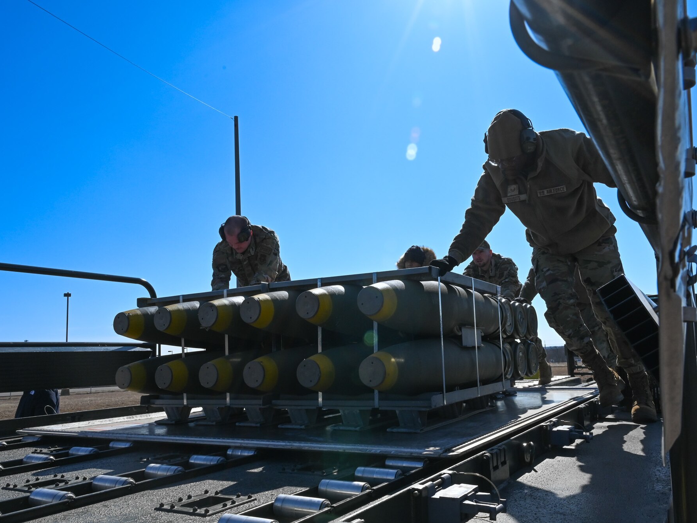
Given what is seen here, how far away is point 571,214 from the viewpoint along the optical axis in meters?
4.43

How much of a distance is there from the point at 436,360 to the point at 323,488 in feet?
4.62

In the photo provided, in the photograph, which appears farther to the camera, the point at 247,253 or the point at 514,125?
the point at 247,253

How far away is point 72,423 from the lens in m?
4.10

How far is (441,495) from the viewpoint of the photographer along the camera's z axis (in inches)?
72.4

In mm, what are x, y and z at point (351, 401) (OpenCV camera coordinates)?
(18, 807, 3314)

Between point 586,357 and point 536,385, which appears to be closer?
point 586,357

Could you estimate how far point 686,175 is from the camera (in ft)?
3.04

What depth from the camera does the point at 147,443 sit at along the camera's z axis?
327 centimetres

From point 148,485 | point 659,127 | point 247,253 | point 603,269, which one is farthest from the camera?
point 247,253

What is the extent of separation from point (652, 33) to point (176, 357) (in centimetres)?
386

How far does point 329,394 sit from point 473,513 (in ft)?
5.66

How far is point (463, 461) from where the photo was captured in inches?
86.5

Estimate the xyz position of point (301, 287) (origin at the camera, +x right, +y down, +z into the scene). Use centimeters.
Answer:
(-30, 17, 371)

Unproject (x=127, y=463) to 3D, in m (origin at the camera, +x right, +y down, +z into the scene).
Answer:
(-1.11, 1.01, 2.87)

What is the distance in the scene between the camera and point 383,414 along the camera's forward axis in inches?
144

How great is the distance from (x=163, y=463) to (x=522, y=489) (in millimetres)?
1641

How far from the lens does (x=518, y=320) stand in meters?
4.83

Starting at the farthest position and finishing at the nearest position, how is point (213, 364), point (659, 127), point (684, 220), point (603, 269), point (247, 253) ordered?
1. point (247, 253)
2. point (603, 269)
3. point (213, 364)
4. point (684, 220)
5. point (659, 127)

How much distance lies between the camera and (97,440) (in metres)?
3.47

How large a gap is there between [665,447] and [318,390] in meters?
2.55

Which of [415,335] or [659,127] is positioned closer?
[659,127]

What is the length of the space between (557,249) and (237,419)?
292 centimetres
